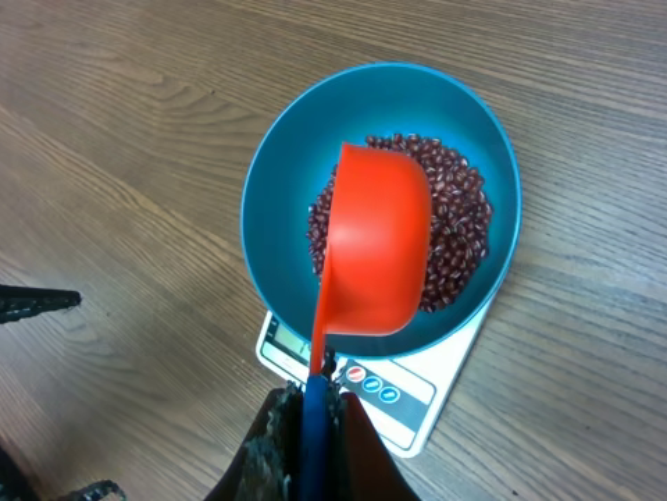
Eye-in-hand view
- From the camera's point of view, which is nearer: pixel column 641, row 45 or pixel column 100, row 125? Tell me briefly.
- That's pixel column 641, row 45.
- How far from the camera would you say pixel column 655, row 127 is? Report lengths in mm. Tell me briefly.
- Looks like 284 mm.
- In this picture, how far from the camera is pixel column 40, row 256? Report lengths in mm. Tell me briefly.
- 544 mm, roughly.
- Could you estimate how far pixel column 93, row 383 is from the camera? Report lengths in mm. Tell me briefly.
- About 485 mm.
